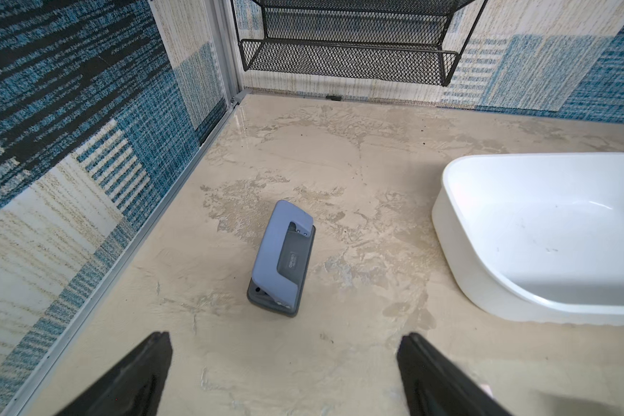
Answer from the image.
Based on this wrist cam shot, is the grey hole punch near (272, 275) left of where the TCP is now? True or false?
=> true
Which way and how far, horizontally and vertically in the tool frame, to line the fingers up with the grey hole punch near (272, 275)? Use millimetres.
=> 13 millimetres to the left, 66 millimetres down
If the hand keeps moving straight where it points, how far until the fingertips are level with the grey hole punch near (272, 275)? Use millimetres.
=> 111 millimetres
